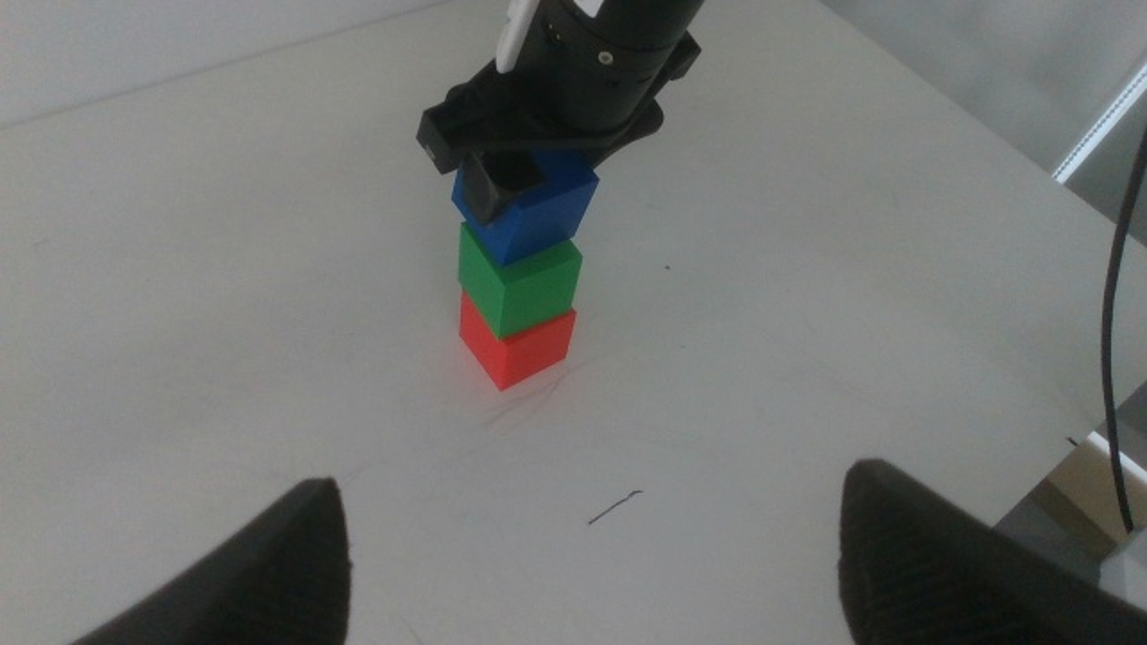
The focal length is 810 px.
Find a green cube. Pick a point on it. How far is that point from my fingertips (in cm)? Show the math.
Where the fingertips would meet: pixel (599, 534), depth ≈ 11.9 cm
Green cube: pixel (520, 292), depth ≈ 44.3 cm
Forward = object depth - fingertip depth = 44.3 - 11.9 = 32.4 cm
Right of the fingertips ≈ -3.2 cm
Down from the fingertips ≈ -4.7 cm
Straight-line distance = √(forward² + right² + down²) = √(32.4² + (-3.2)² + (-4.7)²) = 32.9 cm
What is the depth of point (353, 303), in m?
0.552
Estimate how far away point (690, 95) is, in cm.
72.8
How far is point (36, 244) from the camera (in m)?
0.550
